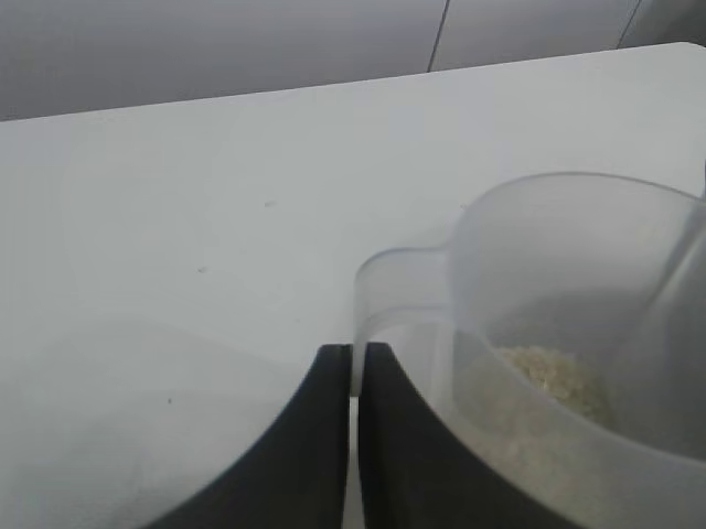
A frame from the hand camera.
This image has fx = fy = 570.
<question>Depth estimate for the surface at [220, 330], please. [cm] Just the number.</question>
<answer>22.4</answer>
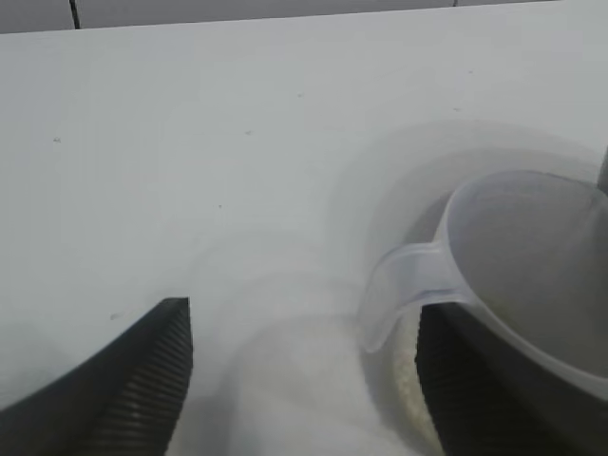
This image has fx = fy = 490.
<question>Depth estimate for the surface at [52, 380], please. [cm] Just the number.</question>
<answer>17.5</answer>
